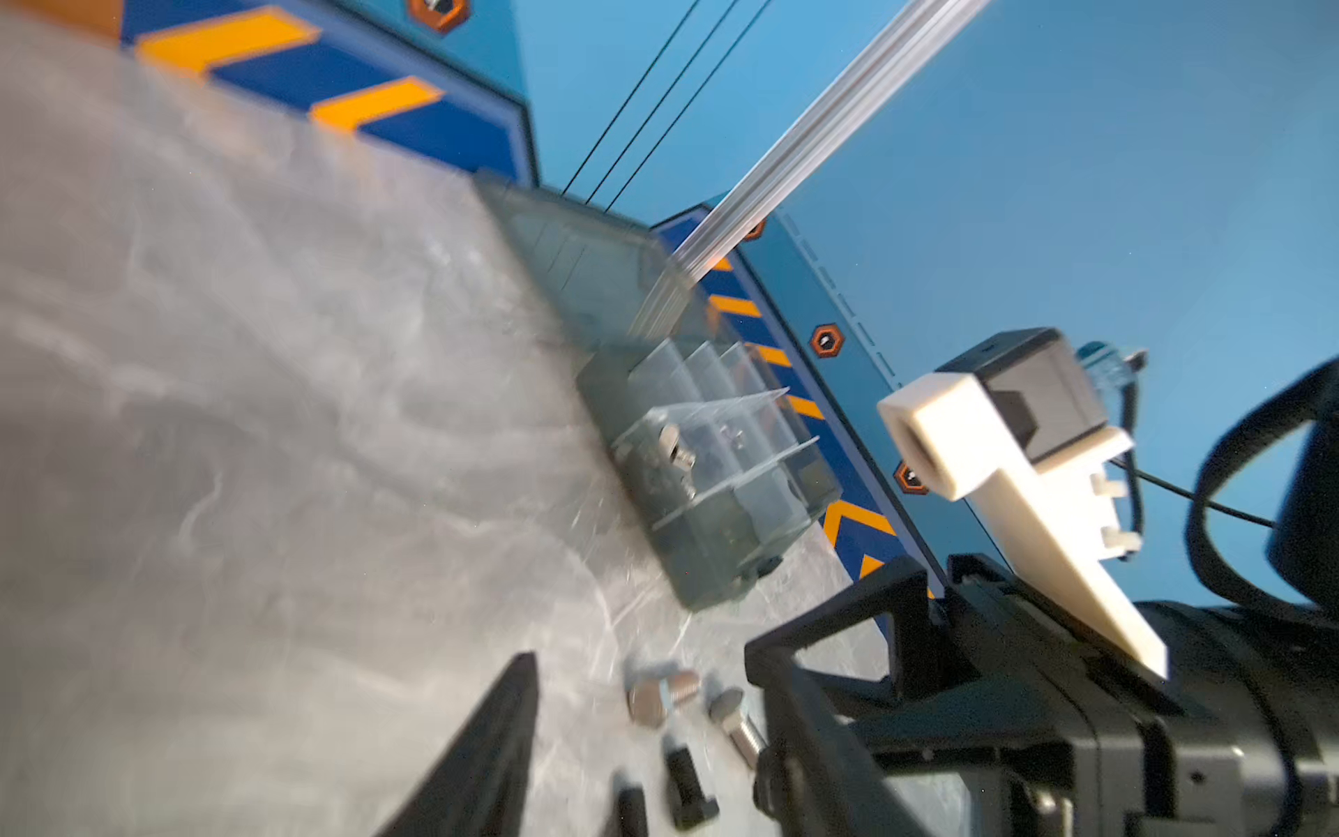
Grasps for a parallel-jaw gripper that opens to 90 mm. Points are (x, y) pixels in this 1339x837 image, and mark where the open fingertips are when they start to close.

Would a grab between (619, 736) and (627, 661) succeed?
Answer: No

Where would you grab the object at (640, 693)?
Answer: [[638, 746], [646, 672]]

